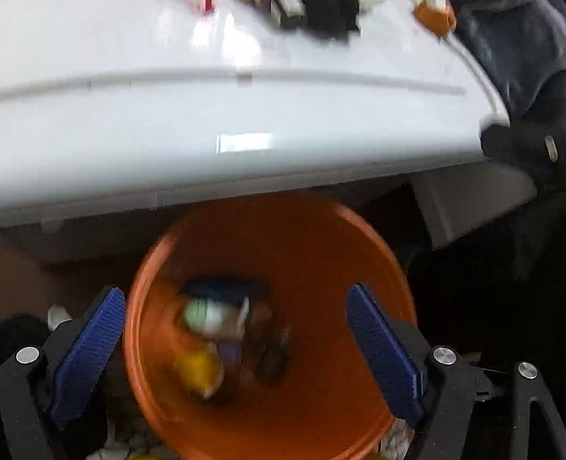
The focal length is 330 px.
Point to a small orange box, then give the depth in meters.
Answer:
(434,12), 0.314 meters

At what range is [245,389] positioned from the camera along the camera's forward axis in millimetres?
416

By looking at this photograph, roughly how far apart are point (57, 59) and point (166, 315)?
35.2 cm

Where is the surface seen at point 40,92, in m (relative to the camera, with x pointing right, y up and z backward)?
(-0.131, 0.074, -0.132)

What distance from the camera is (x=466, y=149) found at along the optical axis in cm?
27.1

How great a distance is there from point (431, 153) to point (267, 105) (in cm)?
14.5

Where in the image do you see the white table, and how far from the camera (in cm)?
(75, 114), 13.7 cm

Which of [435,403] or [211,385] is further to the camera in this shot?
[211,385]

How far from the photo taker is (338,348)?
0.363 m

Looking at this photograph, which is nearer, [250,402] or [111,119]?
[111,119]

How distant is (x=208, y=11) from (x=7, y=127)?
16.4cm

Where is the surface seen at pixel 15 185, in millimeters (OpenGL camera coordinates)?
(-124, 19, -116)

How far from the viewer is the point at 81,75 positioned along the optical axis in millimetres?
145

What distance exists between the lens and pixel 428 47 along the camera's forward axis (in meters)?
0.315

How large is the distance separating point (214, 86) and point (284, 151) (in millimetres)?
57

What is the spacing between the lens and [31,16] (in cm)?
14.1

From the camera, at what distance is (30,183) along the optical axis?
4.70 inches

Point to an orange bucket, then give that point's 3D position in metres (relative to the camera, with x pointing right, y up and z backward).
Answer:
[305, 392], at (0.033, -0.200, -0.370)

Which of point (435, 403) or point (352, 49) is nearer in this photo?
point (435, 403)

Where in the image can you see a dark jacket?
(530, 17)

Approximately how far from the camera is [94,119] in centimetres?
14.1
